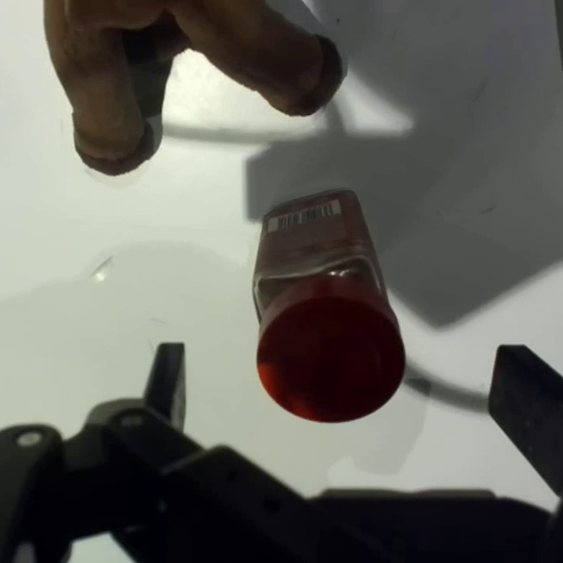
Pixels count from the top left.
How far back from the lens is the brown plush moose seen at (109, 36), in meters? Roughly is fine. 0.18 m
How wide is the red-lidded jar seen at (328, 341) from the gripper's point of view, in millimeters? 37 mm
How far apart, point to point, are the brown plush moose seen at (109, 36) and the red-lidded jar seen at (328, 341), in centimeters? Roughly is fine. 11 cm
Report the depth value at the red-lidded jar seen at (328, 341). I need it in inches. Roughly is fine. 6 in
